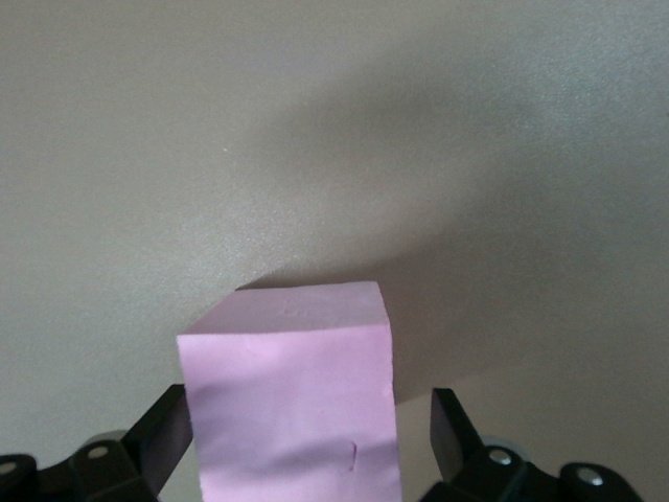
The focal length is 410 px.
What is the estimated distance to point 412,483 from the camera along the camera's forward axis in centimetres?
18.5

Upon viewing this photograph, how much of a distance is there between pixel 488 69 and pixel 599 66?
1.69 inches

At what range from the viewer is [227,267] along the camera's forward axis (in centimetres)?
17.4

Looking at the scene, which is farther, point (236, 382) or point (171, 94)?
point (171, 94)

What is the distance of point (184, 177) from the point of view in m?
0.169

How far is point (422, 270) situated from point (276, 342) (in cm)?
7.9

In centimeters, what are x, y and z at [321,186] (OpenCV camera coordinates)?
(-0.7, -2.8, 16.8)

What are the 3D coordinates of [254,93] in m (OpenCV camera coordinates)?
(-0.034, -0.065, 0.163)

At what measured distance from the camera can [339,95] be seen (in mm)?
162

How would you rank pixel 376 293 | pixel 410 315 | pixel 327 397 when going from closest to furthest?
pixel 327 397 < pixel 376 293 < pixel 410 315

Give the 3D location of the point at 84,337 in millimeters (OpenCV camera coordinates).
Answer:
(-114, 37, 181)

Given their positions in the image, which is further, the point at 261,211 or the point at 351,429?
the point at 261,211

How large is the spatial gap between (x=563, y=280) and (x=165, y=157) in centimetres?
17.5

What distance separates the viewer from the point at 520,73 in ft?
0.520

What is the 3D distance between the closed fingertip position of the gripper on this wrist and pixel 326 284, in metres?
0.051

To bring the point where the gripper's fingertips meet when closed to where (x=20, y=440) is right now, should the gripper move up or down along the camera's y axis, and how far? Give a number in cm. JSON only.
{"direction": "down", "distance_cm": 2.5}

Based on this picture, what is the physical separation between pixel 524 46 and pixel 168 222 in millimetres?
160

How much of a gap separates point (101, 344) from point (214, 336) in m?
0.096

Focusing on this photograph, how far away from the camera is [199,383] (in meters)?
0.120

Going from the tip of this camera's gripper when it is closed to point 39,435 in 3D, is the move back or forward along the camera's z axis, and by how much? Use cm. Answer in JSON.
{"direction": "forward", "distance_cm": 2.5}

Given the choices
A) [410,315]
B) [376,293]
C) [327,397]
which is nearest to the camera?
[327,397]

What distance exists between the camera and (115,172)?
170mm

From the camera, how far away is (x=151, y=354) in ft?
0.593

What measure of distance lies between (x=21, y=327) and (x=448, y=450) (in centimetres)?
18.8

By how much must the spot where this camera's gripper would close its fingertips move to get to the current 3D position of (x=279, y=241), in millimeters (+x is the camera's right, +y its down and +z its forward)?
(-14, -68, 7)

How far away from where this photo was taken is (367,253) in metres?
0.171

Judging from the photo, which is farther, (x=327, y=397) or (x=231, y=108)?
(x=231, y=108)
